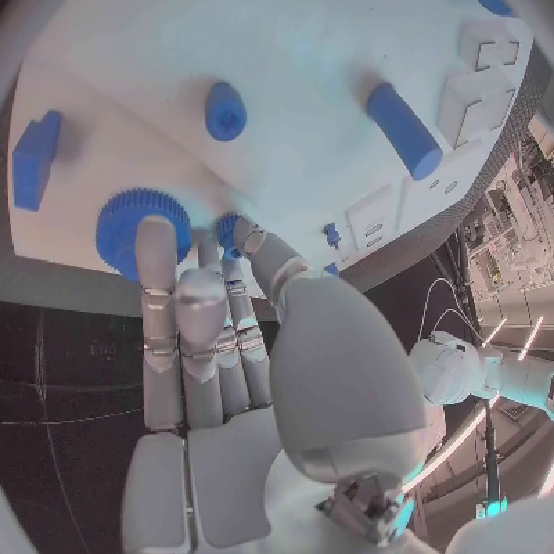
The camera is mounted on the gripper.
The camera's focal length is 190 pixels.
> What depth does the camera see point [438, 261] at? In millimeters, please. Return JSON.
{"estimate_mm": 578}
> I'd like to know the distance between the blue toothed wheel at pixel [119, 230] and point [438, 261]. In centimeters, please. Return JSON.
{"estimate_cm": 88.2}
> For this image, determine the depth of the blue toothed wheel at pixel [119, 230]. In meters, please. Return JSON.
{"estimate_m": 0.080}
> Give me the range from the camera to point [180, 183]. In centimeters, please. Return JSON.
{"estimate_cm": 8.9}
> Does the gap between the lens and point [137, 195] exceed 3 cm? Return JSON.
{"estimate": true}
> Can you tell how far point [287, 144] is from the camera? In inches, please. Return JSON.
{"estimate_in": 3.2}
